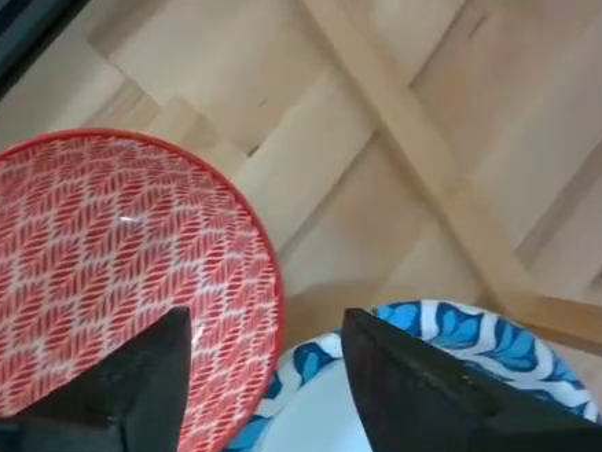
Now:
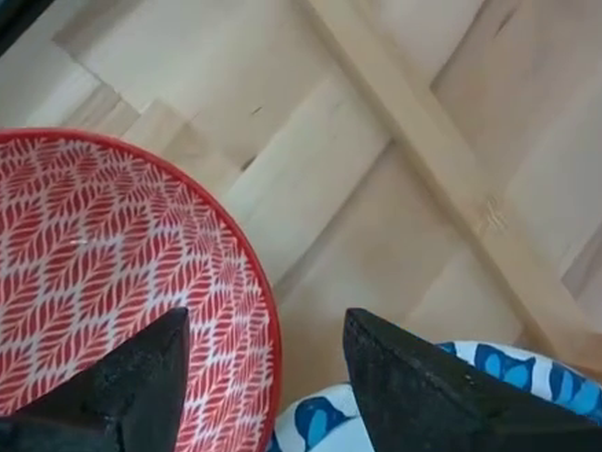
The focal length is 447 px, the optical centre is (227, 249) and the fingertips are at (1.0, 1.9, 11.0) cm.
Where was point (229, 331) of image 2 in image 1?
[239, 291]
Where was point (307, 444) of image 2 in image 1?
[302, 379]
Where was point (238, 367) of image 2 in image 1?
[247, 319]
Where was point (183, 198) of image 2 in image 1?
[207, 184]
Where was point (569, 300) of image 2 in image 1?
[522, 269]
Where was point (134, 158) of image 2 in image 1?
[169, 153]
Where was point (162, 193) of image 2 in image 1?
[189, 179]
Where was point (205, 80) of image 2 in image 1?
[217, 77]
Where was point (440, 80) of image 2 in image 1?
[419, 79]
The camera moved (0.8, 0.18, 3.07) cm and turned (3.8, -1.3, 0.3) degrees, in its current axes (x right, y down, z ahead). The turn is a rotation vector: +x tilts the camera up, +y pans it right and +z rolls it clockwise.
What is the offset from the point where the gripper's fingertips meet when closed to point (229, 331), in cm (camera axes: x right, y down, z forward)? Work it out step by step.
Same point in image 1: (239, 291)
Lens distortion: small
With the camera's turn undone = (239, 291) rotated by (-3.8, 1.3, -0.3) degrees = (250, 321)
Disparity in x = 250 - 229 = 21 px
Pixels from centre = 250 - 227 = 23 px
Depth = (focal length * move right - pixels from centre * move ahead) / disparity = (447 * 0.8 - 23 * 3.07) / 21 = (357.6 - 70.61) / 21 = 286.99 / 21 = 13.7 cm
Right of the camera = (x - centre x) * depth / focal length = (229 - 227) * 13.7 / 447 = 0.1 cm
Down from the camera = (y - centre y) * depth / focal length = (331 - 249) * 13.7 / 447 = 2.5 cm
Offset = (right, down, depth) - fingertips = (0.1, 2.5, 13.7) - (1.0, 1.9, 11.0) = (-0.9, 0.6, 2.7) cm
If I closed now, would that point be between the fingertips? no
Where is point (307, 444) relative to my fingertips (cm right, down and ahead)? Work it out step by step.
Same point in image 1: (302, 379)
Lens distortion: small
With the camera's turn undone = (302, 379) rotated by (-3.8, 1.3, -0.3) degrees = (315, 412)
Disparity in y = 412 - 444 = -32 px
Pixels from centre = 412 - 249 = 163 px
Depth = (focal length * move down - pixels from centre * move ahead) / disparity = (447 * 0.18 - 163 * 3.07) / (-32) = (80.46 - 500.41) / (-32) = -419.95 / (-32) = 13.1 cm
Right of the camera = (x - centre x) * depth / focal length = (307 - 227) * 13.1 / 447 = 2.3 cm
Down from the camera = (y - centre y) * depth / focal length = (444 - 249) * 13.1 / 447 = 5.7 cm
Offset = (right, down, depth) - fingertips = (2.3, 5.7, 13.1) - (1.0, 1.9, 11.0) = (1.3, 3.8, 2.1) cm
If I closed now, would that point be between the fingertips? no
